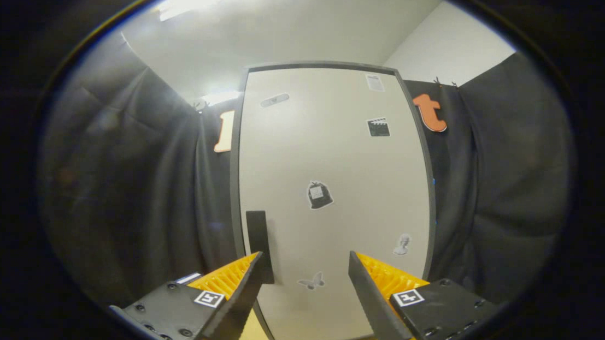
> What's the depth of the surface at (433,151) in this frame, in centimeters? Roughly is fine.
Roughly 67 centimeters.
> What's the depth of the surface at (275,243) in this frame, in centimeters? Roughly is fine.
Roughly 26 centimeters.
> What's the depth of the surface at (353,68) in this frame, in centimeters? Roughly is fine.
Roughly 30 centimeters.
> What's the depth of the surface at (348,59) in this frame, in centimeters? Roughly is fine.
Roughly 170 centimeters.
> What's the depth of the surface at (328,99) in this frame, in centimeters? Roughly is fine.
Roughly 30 centimeters.
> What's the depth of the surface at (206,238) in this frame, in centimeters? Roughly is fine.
Roughly 79 centimeters.
